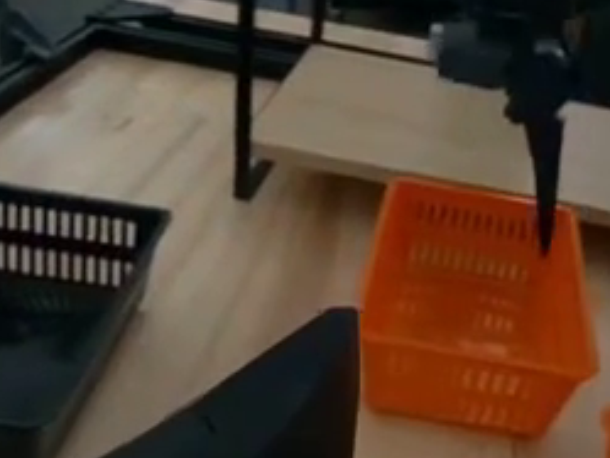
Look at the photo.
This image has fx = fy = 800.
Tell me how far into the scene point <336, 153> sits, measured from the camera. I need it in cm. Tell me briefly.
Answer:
It's about 52.9 cm away.
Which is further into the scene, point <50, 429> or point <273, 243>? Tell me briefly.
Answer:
Point <273, 243>, it's more distant.
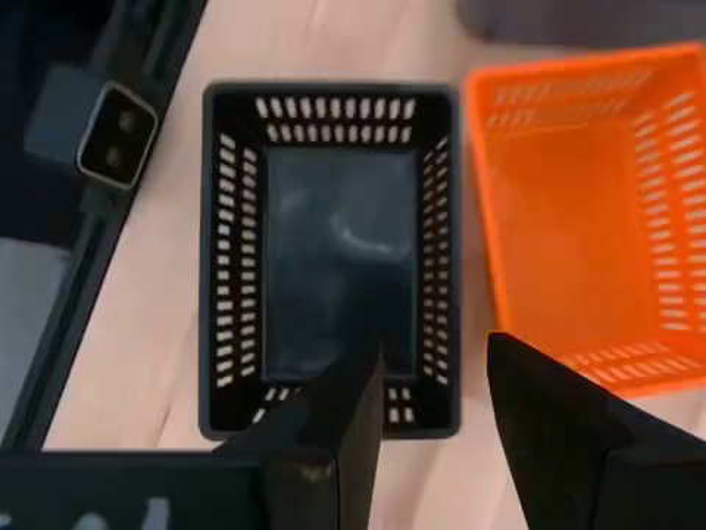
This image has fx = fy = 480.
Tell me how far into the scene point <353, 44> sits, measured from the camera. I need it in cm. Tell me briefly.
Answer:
It's about 26.3 cm away.
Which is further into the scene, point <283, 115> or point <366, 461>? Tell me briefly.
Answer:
Point <283, 115>, it's more distant.
